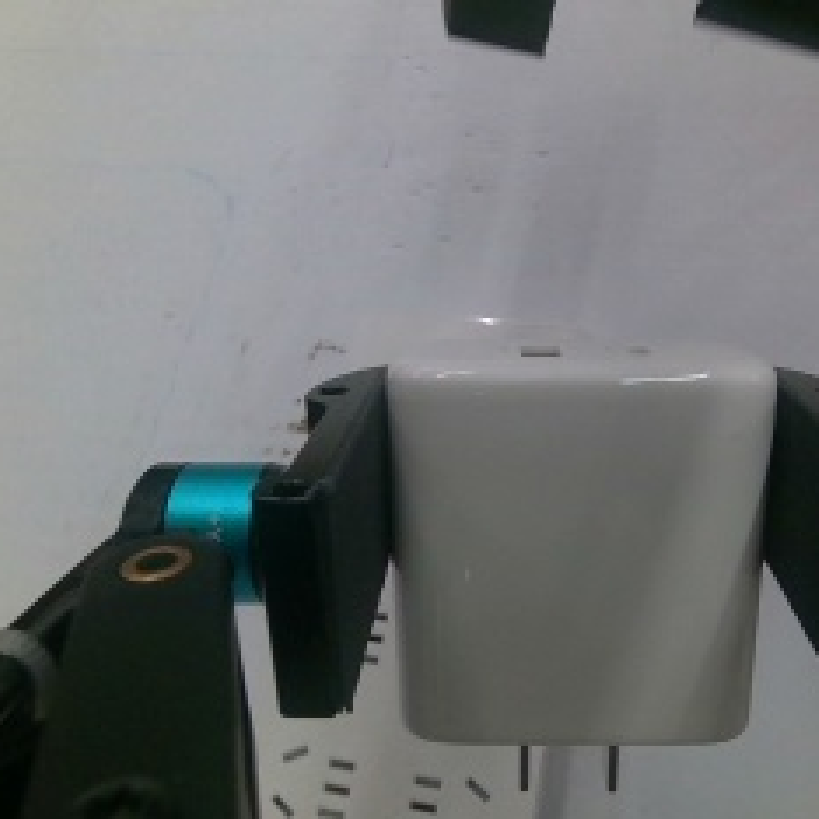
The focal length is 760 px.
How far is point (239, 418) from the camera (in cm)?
29.3
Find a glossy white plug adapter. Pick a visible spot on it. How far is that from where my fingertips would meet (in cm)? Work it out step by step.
Where the fingertips would meet: pixel (572, 470), depth ≈ 11.4 cm
Glossy white plug adapter: pixel (582, 446), depth ≈ 9.1 cm
Forward = object depth - fingertip depth = 9.1 - 11.4 = -2.3 cm
Right of the fingertips ≈ -0.1 cm
Down from the fingertips ≈ -0.4 cm
Distance = √(forward² + right² + down²) = √((-2.3)² + (-0.1)² + (-0.4)²) = 2.3 cm
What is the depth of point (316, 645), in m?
0.078
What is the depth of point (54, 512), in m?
0.287
